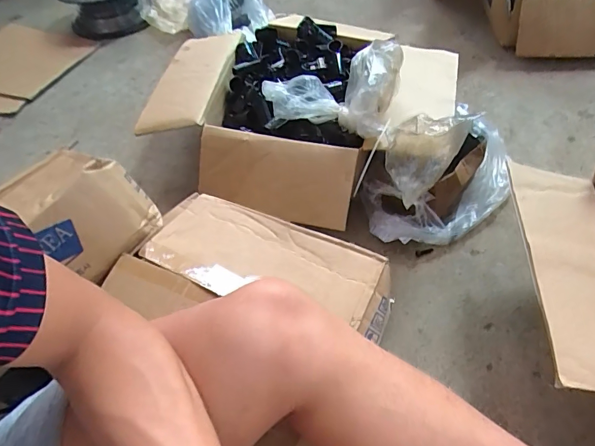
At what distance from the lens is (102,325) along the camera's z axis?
0.339 m

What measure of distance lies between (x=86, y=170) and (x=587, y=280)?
619 mm

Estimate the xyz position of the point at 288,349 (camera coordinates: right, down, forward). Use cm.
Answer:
(-0.6, 11.2, 36.3)

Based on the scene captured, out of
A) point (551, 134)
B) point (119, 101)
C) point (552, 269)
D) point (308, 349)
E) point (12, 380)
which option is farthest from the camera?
point (119, 101)

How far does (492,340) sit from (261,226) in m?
0.374

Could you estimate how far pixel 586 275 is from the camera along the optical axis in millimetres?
443

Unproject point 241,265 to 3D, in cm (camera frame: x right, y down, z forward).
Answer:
(-7.1, 5.6, 55.5)

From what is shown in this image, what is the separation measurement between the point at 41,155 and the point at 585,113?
1.163m

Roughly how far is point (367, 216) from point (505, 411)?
385mm

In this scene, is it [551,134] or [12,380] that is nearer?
[12,380]

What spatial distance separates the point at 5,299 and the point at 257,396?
198 millimetres

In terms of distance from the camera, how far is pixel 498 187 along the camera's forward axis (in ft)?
2.244

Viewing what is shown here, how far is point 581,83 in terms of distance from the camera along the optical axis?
838 millimetres

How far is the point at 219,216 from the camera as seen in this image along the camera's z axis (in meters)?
0.611

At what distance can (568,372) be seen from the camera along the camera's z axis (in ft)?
1.249

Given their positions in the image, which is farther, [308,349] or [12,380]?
[12,380]

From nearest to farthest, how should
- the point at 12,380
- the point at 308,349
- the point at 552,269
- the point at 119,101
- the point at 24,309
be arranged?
1. the point at 24,309
2. the point at 308,349
3. the point at 552,269
4. the point at 12,380
5. the point at 119,101

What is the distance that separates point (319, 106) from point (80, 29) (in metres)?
0.997

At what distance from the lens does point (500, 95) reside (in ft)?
2.819

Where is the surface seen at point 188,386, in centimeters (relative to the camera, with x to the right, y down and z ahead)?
(-8.5, 13.1, 33.7)

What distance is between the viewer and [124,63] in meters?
1.154

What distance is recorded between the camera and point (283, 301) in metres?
0.378
